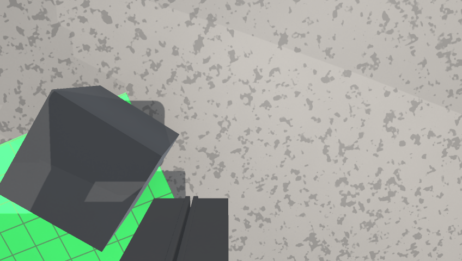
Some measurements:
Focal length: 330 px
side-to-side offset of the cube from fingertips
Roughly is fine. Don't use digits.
Four centimetres to the left
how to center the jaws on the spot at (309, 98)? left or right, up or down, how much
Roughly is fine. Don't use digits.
Five centimetres to the right, then three centimetres up
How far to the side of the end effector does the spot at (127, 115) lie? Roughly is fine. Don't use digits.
Three centimetres to the left
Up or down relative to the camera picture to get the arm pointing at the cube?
Up
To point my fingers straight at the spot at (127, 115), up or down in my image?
Up
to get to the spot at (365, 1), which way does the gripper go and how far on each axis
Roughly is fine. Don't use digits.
Eight centimetres to the right, then eight centimetres up, then eight centimetres forward
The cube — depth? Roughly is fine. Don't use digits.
Twelve centimetres
